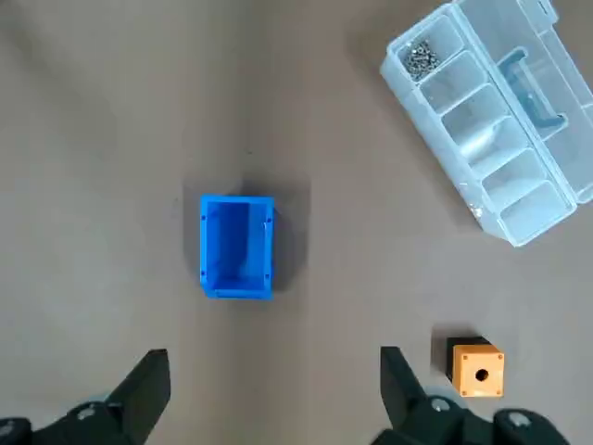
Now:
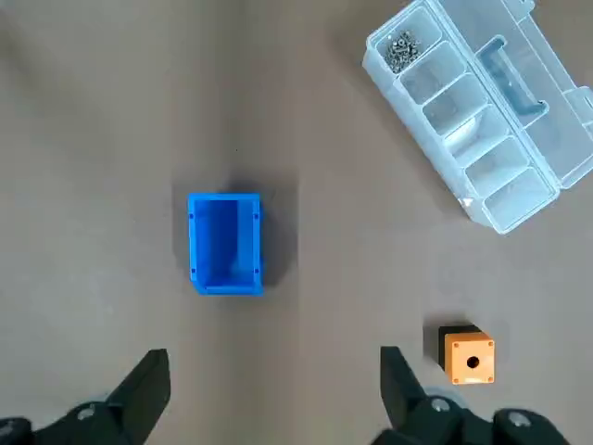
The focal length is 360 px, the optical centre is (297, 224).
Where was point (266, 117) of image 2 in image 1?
[281, 120]
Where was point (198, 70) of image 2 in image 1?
[215, 71]
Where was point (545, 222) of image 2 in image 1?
[558, 235]
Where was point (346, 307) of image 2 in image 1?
[355, 315]
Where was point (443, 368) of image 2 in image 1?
[450, 379]
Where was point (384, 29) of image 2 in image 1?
[406, 36]
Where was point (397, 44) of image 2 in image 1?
[416, 51]
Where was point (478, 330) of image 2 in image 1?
[488, 343]
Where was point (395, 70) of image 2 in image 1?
[413, 78]
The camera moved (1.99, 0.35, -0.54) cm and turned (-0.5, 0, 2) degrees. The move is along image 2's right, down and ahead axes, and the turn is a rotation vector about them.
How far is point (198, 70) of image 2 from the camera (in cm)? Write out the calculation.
Same point in image 1: (215, 71)
Lens distortion: small
Without the rotation = (215, 71) rotated by (0.5, 0, -2) degrees = (209, 70)
Disparity in x = 209 − 198 = 11 px
Pixels from centre = 209 − 297 = -88 px
Depth = (focal length × move right − pixels from centre × move ahead) / disparity = (360 × 1.99 − (-88) × (-0.54)) / 11 = (716.4 − 47.52) / 11 = 668.88 / 11 = 60.8 cm
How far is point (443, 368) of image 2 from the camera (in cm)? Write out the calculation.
Same point in image 1: (450, 379)
Lens distortion: small
Without the rotation = (450, 379) rotated by (0.5, 0, -2) degrees = (455, 370)
Disparity in x = 455 − 443 = 12 px
Pixels from centre = 455 − 297 = 158 px
Depth = (focal length × move right − pixels from centre × move ahead) / disparity = (360 × 1.99 − 158 × (-0.54)) / 12 = (716.4 − (-85.32)) / 12 = 801.72 / 12 = 66.8 cm
